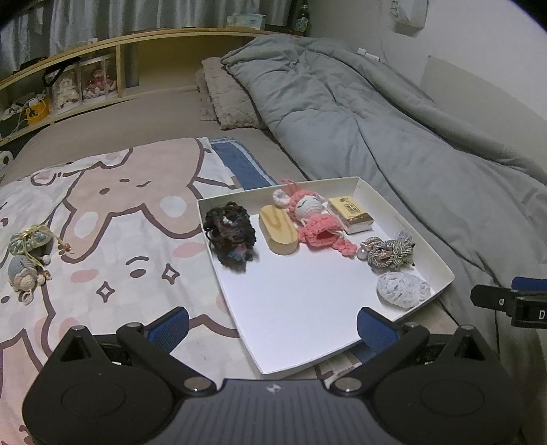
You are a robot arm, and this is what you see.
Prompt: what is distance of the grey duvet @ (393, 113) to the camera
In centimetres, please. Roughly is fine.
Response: 59

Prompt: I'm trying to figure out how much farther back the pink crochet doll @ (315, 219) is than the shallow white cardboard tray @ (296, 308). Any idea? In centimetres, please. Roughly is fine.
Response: 6

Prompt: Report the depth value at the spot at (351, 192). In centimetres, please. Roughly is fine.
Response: 49

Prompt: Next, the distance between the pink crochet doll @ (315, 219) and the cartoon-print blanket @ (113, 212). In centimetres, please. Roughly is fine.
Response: 35

